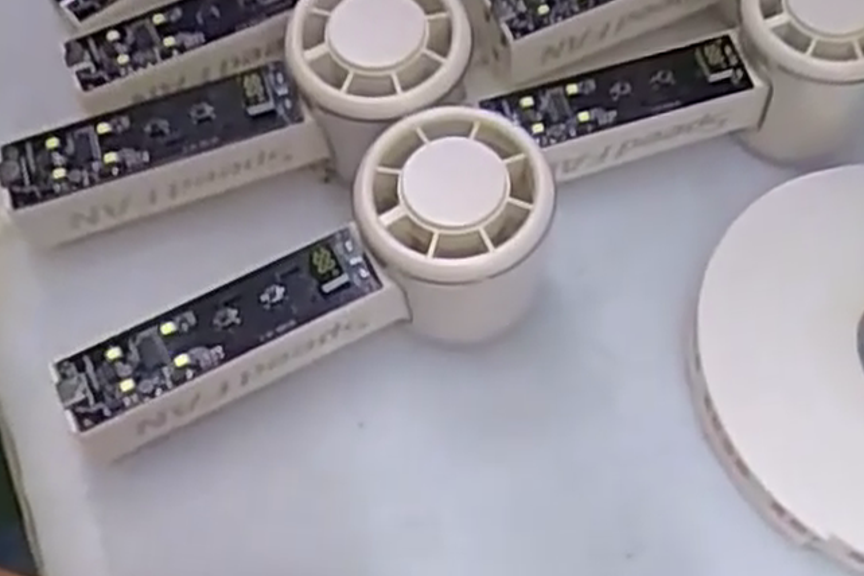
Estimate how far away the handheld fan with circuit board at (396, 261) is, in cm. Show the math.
Opposite edges: (94, 461), (539, 148)
Real size: about 16.3 cm
Apparent size = sqrt((539 - 94)^2 + (461 - 148)^2) = 544 px
Focal length: about 1020 px
Distance = focal length * real size / apparent size = 1020 * 16.3 / 544 = 30.6 cm
